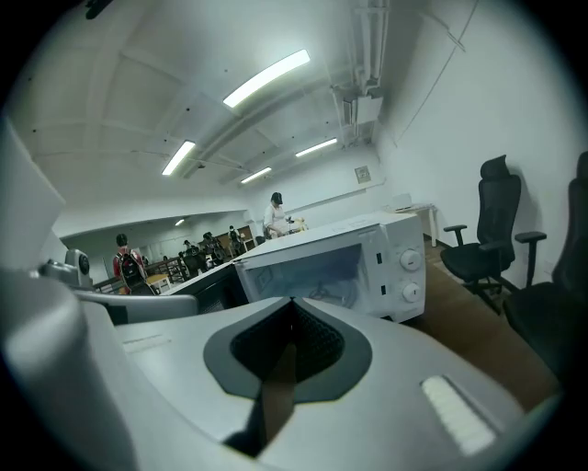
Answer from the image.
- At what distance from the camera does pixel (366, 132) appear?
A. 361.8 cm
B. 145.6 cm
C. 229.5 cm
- A
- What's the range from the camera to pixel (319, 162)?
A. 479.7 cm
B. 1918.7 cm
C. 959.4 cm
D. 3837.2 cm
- A
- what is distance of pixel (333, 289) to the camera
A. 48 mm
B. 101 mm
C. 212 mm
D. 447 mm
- D
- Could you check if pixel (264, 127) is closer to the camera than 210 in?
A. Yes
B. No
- A
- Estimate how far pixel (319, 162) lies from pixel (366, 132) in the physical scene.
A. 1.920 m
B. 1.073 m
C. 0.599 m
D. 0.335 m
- A
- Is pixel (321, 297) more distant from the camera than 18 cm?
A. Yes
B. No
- A
